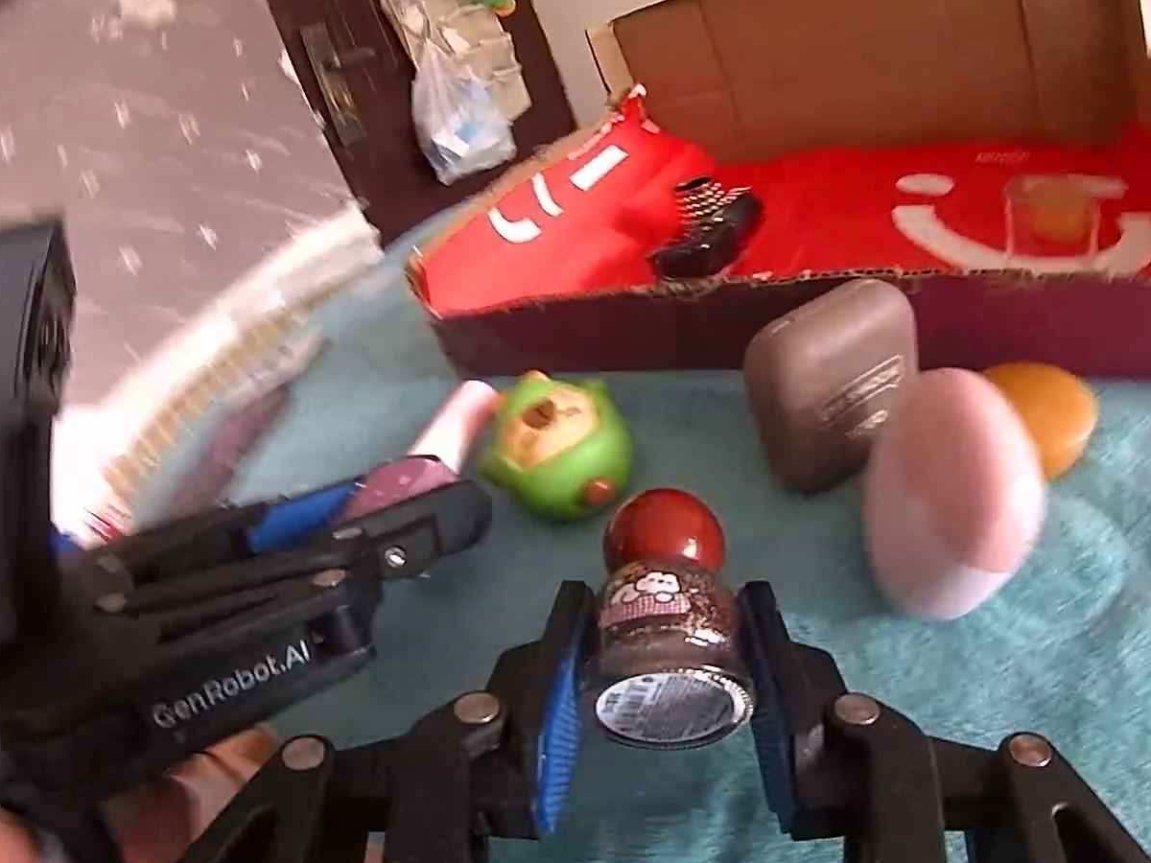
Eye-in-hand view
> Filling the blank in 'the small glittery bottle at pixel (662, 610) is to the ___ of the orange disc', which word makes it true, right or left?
left
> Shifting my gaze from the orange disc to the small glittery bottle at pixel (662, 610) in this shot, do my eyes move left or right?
left
